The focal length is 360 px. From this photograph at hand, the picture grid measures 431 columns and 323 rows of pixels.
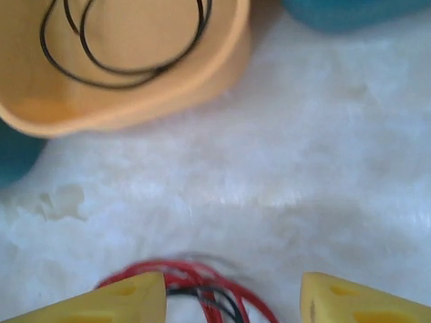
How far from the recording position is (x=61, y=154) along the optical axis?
27.3 cm

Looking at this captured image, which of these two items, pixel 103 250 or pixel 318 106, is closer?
pixel 318 106

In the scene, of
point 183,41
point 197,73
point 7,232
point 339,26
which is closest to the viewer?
point 197,73

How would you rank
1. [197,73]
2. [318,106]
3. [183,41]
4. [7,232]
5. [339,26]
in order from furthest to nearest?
[7,232] → [183,41] → [318,106] → [339,26] → [197,73]

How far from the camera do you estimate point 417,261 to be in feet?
0.653

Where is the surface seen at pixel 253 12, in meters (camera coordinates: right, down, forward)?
(0.026, -0.099, 0.235)

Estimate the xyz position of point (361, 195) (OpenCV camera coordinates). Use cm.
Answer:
(8.7, 2.1, 21.0)

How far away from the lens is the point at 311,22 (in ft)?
0.654

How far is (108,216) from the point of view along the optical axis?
0.847 feet

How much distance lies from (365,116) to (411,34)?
0.056 metres

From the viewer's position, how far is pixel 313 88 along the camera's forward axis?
0.221 meters

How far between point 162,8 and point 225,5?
0.046 meters

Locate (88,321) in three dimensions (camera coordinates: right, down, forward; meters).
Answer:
(-0.025, 0.032, 0.073)

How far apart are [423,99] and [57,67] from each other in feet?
0.795

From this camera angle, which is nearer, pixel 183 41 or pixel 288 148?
pixel 288 148

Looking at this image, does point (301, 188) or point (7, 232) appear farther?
point (7, 232)

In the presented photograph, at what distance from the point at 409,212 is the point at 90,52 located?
0.236 meters

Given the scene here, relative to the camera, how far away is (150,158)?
0.251 metres

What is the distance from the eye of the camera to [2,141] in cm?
22.7

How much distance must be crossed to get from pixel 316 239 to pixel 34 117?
183mm

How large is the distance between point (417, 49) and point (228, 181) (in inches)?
5.49

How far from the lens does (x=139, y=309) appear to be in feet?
0.237

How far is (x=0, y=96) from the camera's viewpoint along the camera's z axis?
0.692ft
